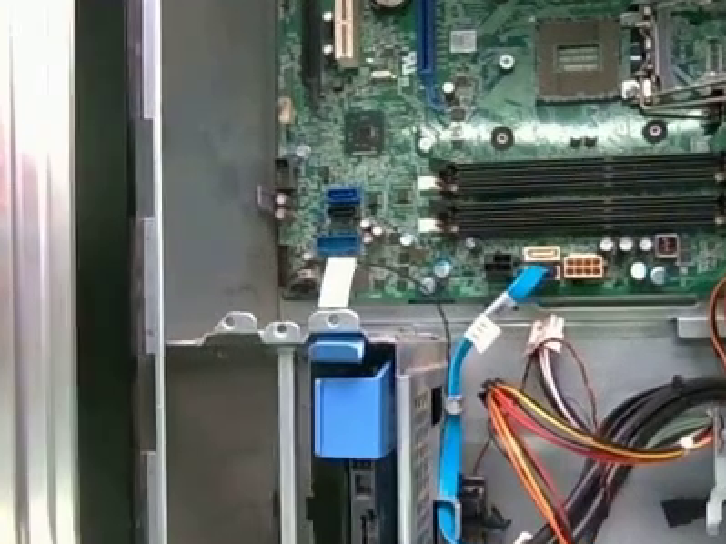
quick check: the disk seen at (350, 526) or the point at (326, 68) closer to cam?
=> disk seen at (350, 526)
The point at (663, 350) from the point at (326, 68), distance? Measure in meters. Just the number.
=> 0.23
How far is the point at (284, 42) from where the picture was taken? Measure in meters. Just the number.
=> 0.41
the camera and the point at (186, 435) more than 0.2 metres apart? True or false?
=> true
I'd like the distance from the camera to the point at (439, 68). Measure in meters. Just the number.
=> 0.38
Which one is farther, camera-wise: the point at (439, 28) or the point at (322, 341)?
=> point at (439, 28)
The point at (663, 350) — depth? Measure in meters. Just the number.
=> 0.35
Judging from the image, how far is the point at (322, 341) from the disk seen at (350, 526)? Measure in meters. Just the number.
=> 0.06
